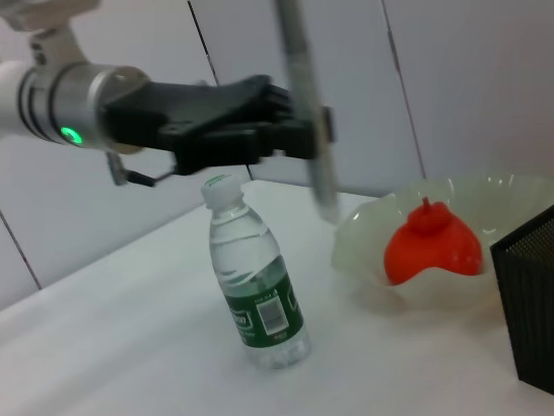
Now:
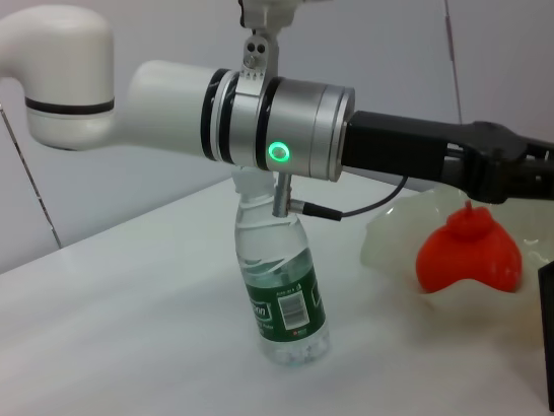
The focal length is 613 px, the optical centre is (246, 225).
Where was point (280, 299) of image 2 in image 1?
[259, 306]
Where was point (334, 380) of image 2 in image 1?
[317, 378]
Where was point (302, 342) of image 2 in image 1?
[284, 345]
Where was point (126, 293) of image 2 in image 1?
[111, 323]
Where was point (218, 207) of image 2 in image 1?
[193, 232]
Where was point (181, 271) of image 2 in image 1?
[162, 296]
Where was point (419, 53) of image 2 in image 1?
[367, 67]
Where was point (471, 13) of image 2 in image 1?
[409, 26]
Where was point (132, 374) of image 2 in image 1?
[124, 398]
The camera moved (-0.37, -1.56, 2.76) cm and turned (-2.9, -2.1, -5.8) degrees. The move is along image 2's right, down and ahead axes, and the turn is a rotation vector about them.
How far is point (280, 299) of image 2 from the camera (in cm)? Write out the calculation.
In image 1: (259, 306)
Lens distortion: small
Corrected for the turn = (259, 306) rotated by (2.9, 2.1, 5.8) degrees = (275, 277)
Shift in y = 277 - 299 = -22 px
Pixels from centre = 277 - 225 = 52 px
Depth = (focal length * move down - pixels from centre * move ahead) / shift = (613 * (-1.56) - 52 * 2.76) / (-22) = (-956.28 - 143.52) / (-22) = -1099.8 / (-22) = 50.0 cm
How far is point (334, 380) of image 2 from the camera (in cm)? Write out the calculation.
In image 1: (317, 378)
Lens distortion: small
Corrected for the turn = (317, 378) rotated by (2.9, 2.1, 5.8) degrees = (325, 354)
Shift in y = 354 - 380 = -26 px
Pixels from centre = 354 - 225 = 129 px
Depth = (focal length * move down - pixels from centre * move ahead) / shift = (613 * (-1.56) - 129 * 2.76) / (-26) = (-956.28 - 356.04) / (-26) = -1312.32 / (-26) = 50.5 cm
